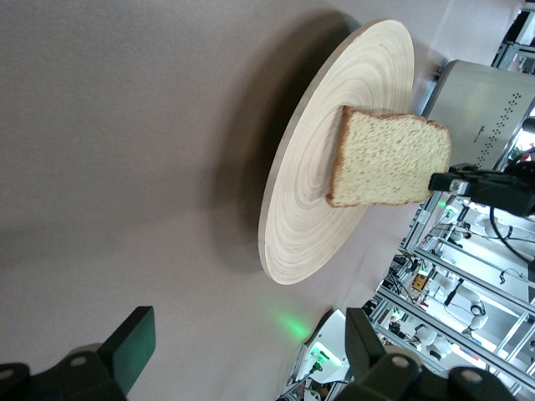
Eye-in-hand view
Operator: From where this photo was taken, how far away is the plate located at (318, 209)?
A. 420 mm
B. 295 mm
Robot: A
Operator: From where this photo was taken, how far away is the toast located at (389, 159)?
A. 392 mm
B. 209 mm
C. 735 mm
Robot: A
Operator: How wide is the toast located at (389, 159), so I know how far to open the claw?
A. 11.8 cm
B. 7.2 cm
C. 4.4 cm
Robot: A
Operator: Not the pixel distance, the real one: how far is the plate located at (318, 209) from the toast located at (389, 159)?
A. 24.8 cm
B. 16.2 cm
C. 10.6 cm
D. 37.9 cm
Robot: C
